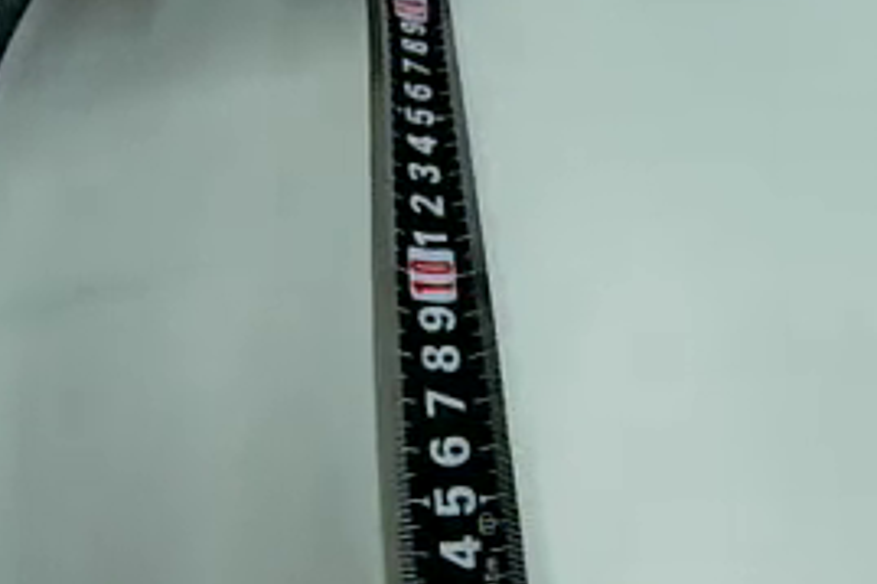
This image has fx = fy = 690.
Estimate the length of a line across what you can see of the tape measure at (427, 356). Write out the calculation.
Real span: about 2.2 cm
Opposite edges: (386, 361), (496, 348)
Apparent span = sqrt((496 - 386)^2 + (361 - 348)^2) = 111 px
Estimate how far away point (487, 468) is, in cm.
12.6
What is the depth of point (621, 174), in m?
0.173
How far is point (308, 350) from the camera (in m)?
0.156
